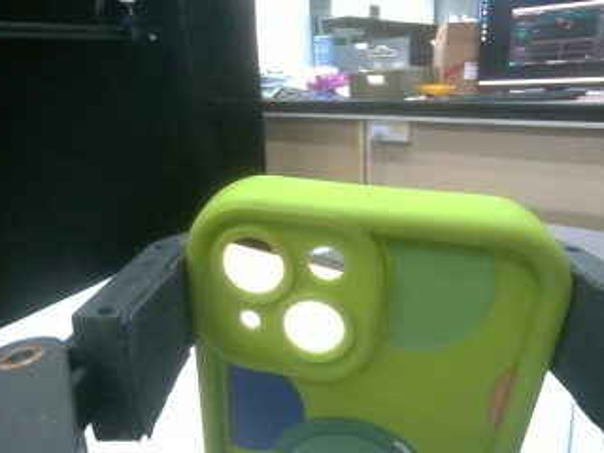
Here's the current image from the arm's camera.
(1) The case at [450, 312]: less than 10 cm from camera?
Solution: Yep
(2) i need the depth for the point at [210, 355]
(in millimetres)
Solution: Roughly 94 mm from the viewpoint.
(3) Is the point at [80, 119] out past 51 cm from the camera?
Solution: Yep
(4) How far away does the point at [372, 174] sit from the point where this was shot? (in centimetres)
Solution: Roughly 178.4 cm.
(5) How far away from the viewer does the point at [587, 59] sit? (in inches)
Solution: The camera is 58.6 in from the point at [587, 59].
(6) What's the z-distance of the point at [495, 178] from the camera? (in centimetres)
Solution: It's 150.7 cm away.
